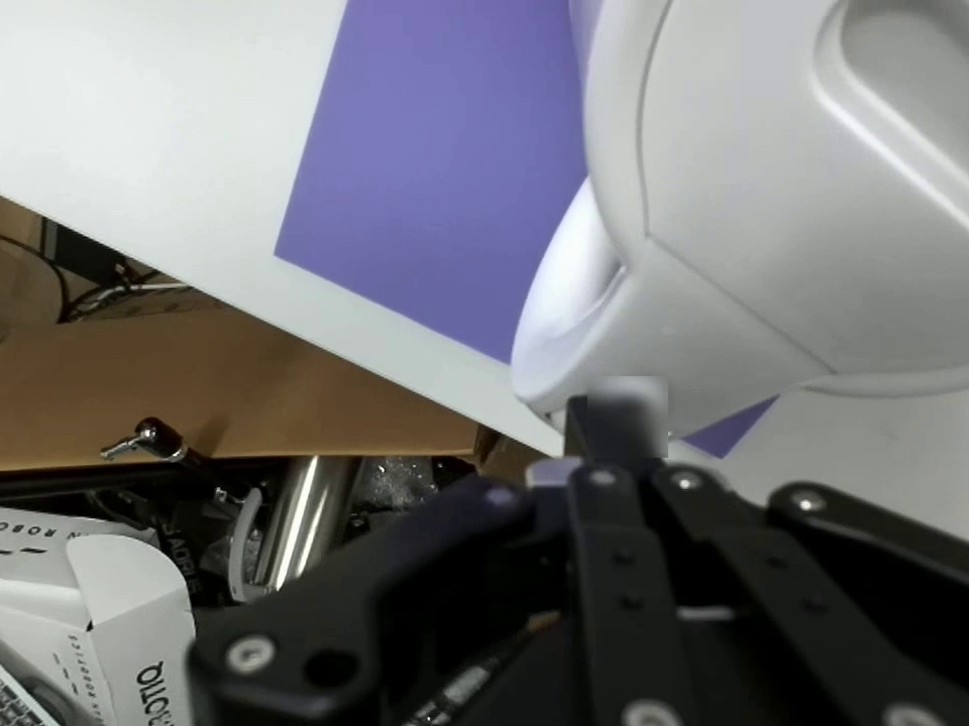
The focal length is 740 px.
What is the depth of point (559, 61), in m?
0.299
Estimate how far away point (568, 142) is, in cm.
31.8
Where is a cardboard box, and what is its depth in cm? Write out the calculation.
Position in the image: (60, 588)
Edges: (14, 677), (37, 513)
Span in pixels = √((37 − 14)² + (677 − 513)²) = 166 px
True span ≈ 19.3 cm
Depth = focal length × true span / span in pixels = 740 × 19.3 / 166 = 86.0 cm
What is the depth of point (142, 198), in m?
0.369
